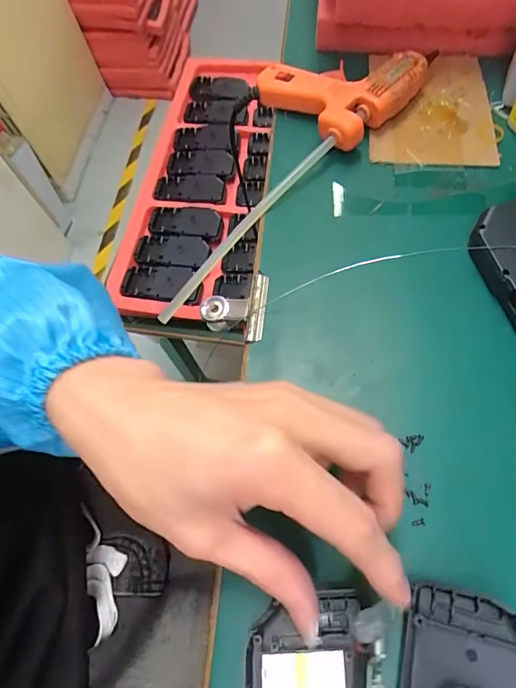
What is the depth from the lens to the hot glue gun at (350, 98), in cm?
36.9
